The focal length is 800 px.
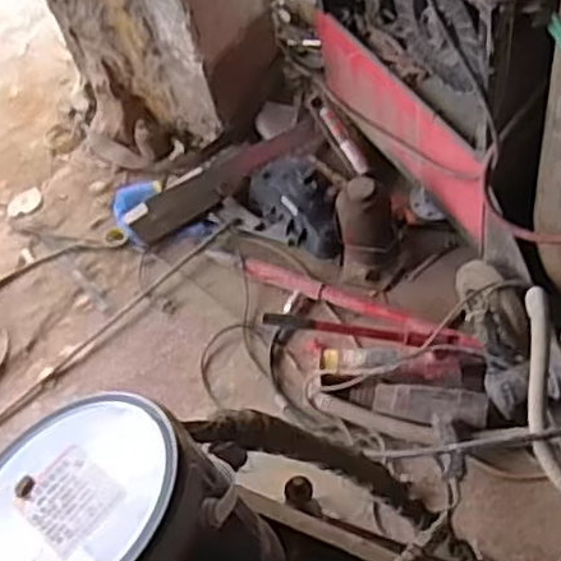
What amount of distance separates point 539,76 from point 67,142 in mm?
1272

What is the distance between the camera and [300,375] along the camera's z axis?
1660mm

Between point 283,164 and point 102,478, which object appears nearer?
point 102,478

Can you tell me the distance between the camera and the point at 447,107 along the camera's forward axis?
1495 mm

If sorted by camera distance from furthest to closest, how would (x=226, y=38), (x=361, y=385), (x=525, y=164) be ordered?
(x=226, y=38) → (x=361, y=385) → (x=525, y=164)

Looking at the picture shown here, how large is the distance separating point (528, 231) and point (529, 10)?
1.466 ft

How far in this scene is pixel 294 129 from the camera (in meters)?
1.985

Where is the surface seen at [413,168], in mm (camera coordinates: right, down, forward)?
(290, -244, 1709)

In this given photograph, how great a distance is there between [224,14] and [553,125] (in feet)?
2.747

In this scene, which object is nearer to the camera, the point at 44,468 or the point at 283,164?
the point at 44,468

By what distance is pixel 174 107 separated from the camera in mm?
1981

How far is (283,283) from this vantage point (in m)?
1.782

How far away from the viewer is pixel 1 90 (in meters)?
2.285

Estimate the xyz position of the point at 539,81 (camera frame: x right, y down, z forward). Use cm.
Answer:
(41.5, -32.0, 124.0)

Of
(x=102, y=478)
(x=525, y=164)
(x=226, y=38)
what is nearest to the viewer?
(x=102, y=478)

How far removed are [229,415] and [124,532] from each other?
1.014 feet

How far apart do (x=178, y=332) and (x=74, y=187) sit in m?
0.509

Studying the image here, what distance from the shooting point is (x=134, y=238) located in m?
1.892

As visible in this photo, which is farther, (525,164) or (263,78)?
(263,78)

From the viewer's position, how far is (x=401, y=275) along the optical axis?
1753 millimetres

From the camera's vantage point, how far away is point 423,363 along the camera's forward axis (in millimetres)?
1559

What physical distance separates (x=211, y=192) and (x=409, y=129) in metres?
0.518

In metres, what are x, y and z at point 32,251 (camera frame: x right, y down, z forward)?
(-0.572, -0.068, 1.959)
